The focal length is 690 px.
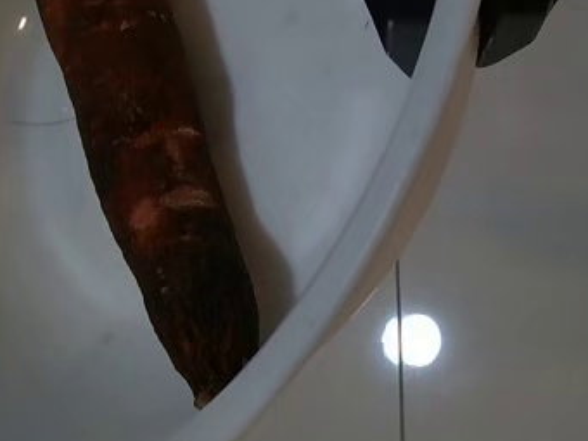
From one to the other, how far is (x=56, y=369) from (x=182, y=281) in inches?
2.01

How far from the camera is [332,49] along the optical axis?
0.122 m

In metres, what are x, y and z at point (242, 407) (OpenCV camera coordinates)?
(-0.005, 0.021, 0.080)

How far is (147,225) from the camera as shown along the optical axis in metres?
0.116

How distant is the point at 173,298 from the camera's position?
0.364ft

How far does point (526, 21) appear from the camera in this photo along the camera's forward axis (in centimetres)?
7.3

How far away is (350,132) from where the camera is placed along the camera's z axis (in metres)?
0.117

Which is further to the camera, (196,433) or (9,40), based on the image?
(9,40)

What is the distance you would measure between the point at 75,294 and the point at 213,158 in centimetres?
4.7

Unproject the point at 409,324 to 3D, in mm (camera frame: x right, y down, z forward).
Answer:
(104, 93, 619)

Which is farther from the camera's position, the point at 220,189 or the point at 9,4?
the point at 9,4

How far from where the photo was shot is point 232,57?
13.8 centimetres

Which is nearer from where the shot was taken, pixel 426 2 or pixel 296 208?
pixel 426 2

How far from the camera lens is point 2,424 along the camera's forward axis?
0.139m

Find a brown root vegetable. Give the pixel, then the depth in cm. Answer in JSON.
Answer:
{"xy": [144, 149], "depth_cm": 12.1}

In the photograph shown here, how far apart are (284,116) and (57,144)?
69 mm

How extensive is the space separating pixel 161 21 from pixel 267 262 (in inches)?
2.01

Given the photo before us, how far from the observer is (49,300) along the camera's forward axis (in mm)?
159
